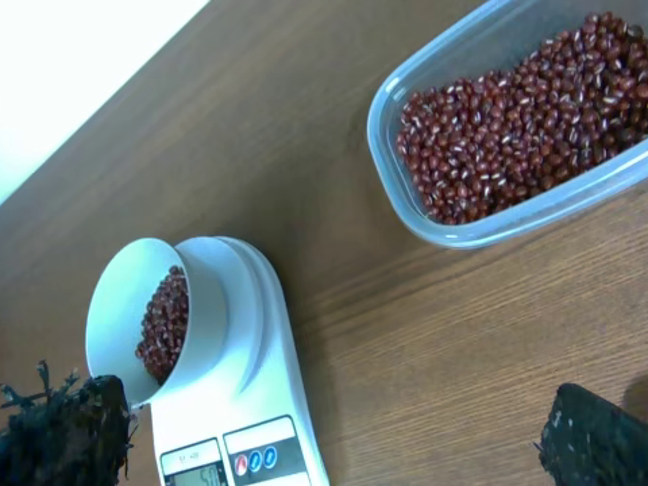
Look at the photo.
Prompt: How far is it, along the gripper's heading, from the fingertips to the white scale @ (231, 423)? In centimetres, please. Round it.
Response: 17 centimetres from the fingertips.

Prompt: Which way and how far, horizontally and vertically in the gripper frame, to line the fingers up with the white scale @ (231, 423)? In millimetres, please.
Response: Move the gripper 85 millimetres left and 188 millimetres down.

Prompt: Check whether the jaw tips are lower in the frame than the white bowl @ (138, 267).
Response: Yes.

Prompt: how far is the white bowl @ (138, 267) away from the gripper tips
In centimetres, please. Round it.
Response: Distance is 30 centimetres.

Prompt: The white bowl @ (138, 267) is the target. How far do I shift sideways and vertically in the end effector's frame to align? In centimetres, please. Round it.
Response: Aligning the claw with the white bowl @ (138, 267) in the gripper frame takes 17 centimetres left and 9 centimetres down.

